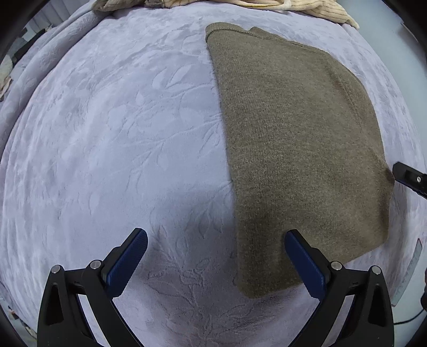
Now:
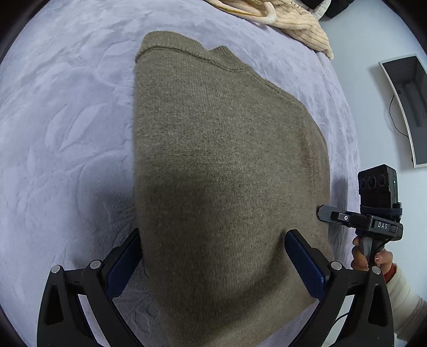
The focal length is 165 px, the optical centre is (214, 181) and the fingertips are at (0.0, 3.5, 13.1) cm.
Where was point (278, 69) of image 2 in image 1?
[306, 38]
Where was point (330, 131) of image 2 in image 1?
[368, 81]
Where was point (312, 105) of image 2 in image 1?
[344, 62]
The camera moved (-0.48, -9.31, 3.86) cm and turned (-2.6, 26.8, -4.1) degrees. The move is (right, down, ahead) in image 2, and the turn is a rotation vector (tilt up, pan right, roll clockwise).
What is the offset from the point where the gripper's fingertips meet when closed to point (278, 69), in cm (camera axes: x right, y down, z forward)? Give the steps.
Match in image 1: (306, 38)
Lens distortion: too large to triangulate
Depth ≈ 18.5 cm
Right of the camera ≈ 9.2 cm
Down from the camera ≈ -16.2 cm
Offset = (right, down, depth) − fingertips = (9.2, -16.2, 18.5) − (0.0, 3.5, 13.1) = (9.2, -19.7, 5.4) cm
If I closed now, would that point be between the fingertips? no
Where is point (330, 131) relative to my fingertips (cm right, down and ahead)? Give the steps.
Match in image 1: (368, 81)
Lens distortion: too large to triangulate
Depth ≈ 23.4 cm
Right of the camera ≈ 20.9 cm
Down from the camera ≈ -8.9 cm
Offset = (right, down, depth) − fingertips = (20.9, -8.9, 23.4) − (0.0, 3.5, 13.1) = (20.9, -12.4, 10.3) cm
If I closed now, would that point be between the fingertips? no
